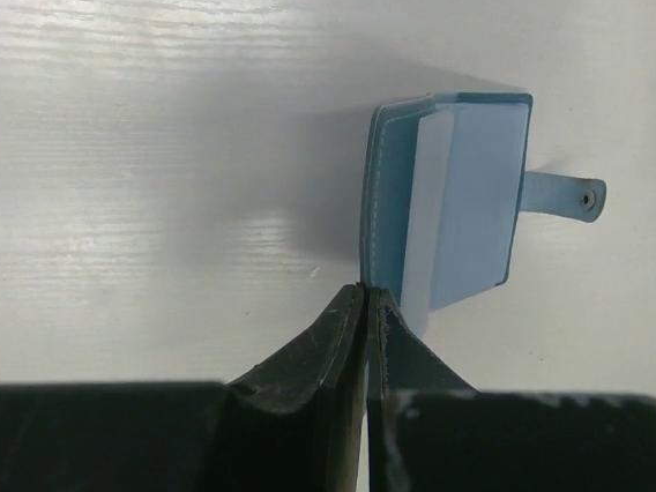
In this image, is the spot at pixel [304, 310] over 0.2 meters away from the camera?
yep

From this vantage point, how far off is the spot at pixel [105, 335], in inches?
about 9.6 inches

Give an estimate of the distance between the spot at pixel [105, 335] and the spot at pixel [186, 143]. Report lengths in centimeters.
about 9.6 centimeters

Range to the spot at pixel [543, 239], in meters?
about 0.273 meters

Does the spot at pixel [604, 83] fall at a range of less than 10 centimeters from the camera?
nope

